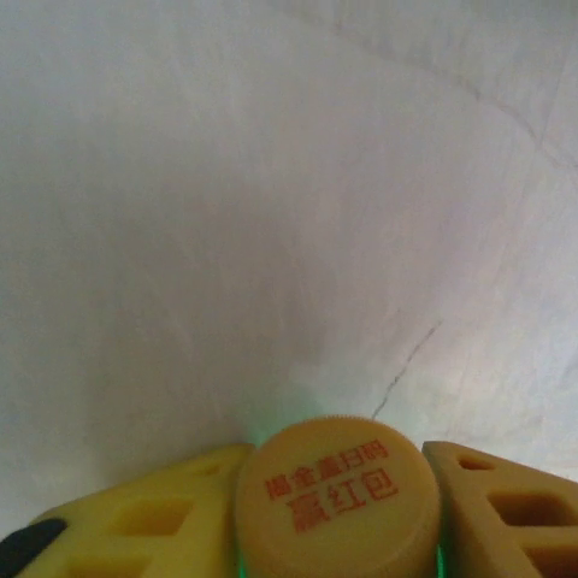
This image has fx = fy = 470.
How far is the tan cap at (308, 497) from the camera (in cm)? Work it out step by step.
Actual size ≈ 2.9 cm
Opposite edges: (236, 497), (438, 497)
Apparent size = 438 - 236 = 202 px
Distance = focal length · actual size / apparent size = 470 · 2.9 / 202 = 6.7 cm
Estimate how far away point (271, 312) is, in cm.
7.7
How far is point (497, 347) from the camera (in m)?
0.125
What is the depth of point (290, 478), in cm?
6.9
